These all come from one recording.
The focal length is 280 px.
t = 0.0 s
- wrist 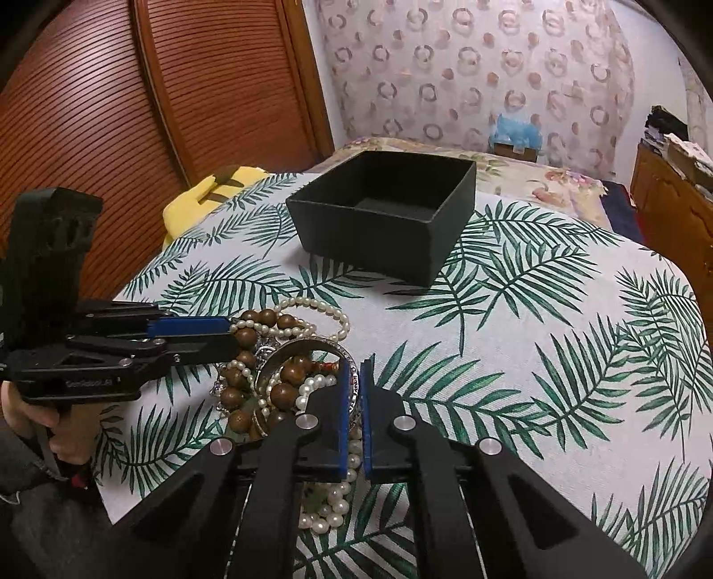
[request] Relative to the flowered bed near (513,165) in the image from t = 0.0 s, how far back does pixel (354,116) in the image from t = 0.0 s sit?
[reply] 94.1 cm
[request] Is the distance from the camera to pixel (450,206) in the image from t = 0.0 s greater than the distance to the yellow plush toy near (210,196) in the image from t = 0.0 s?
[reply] No
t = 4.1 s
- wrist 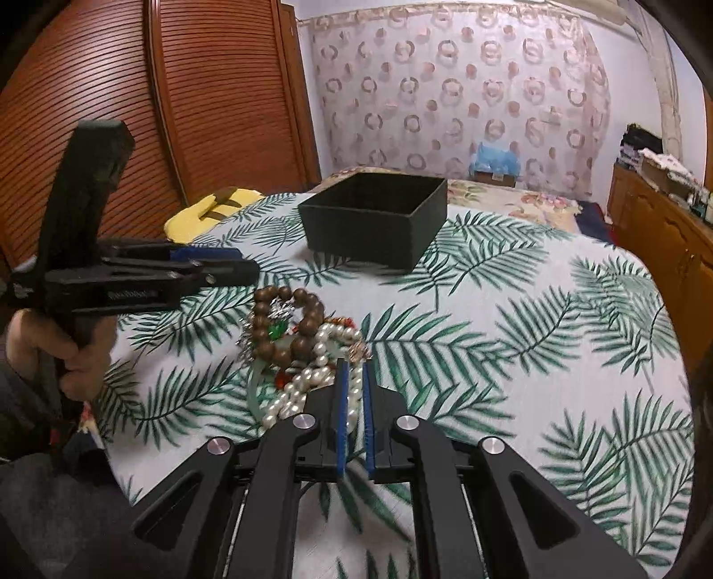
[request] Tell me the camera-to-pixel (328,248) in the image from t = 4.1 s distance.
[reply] 29.5 cm
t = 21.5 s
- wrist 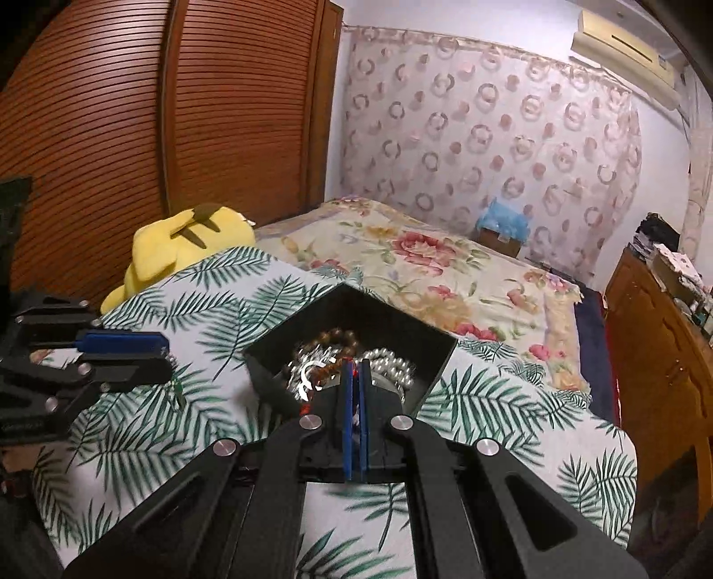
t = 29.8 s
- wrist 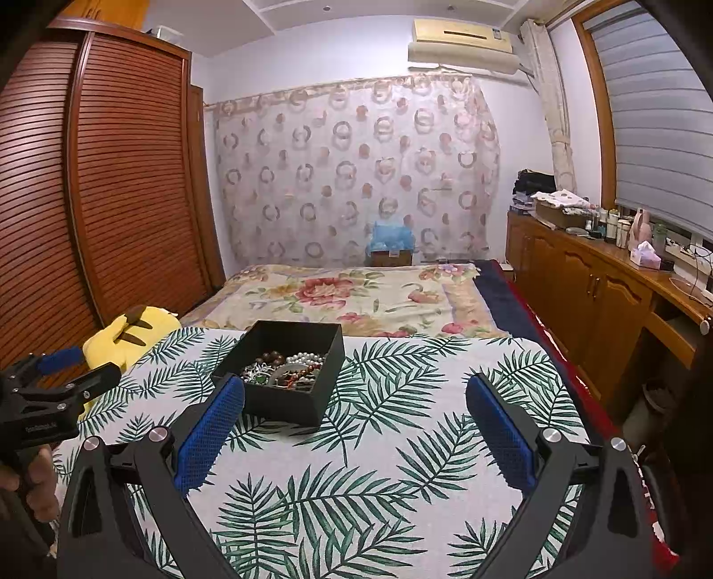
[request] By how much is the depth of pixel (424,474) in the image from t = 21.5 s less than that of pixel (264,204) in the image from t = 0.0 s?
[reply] 30.6 cm
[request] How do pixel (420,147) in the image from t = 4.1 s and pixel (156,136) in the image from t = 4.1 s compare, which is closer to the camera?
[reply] Pixel (156,136) in the image from t = 4.1 s
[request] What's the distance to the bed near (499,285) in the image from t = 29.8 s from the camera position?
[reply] 117.0 cm
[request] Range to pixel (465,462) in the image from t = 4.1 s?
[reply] 6.7 cm
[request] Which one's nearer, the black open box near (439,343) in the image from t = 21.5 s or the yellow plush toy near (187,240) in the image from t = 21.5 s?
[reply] The black open box
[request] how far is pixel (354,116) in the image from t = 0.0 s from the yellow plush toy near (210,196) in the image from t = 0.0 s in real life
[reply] 182.8 cm
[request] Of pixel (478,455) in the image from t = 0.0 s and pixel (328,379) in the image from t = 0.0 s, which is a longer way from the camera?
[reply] Pixel (328,379) in the image from t = 0.0 s
